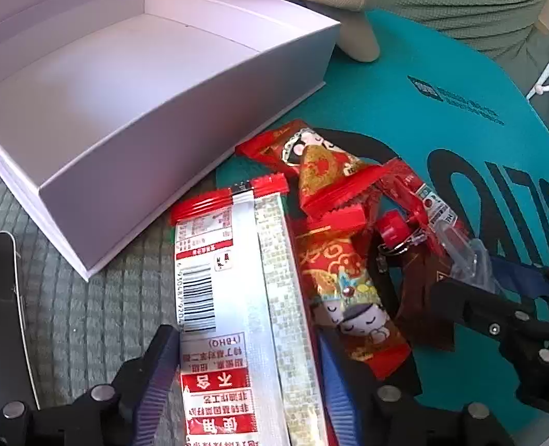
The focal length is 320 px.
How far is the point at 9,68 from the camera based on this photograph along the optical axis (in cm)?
17.6

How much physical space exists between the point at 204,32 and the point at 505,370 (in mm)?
359

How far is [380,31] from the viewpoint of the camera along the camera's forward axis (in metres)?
0.388

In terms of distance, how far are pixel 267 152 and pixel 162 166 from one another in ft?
0.182

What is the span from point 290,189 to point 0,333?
0.151 m

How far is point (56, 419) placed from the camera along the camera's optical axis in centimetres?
5.6

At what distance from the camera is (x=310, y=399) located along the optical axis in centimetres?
9.4

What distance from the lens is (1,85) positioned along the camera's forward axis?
0.172 meters

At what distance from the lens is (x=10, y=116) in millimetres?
156

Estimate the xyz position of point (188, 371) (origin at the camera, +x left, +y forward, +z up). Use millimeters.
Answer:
(31, 105, -55)

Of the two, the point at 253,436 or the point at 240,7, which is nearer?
the point at 253,436

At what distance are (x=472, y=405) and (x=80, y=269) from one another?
5.92 inches

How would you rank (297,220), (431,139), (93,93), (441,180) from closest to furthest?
(297,220) → (93,93) → (441,180) → (431,139)

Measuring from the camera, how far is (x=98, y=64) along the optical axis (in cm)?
20.2

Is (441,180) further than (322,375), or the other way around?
(441,180)

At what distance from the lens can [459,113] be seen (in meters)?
0.308

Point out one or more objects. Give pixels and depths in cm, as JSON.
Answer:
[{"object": "long packet", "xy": [247, 343], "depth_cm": 10.6}, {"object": "white box", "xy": [134, 85], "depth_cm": 19.2}, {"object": "red wrappers", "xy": [340, 276], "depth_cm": 12.1}]

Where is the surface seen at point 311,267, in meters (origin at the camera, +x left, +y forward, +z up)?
(-0.015, 0.125, -0.017)
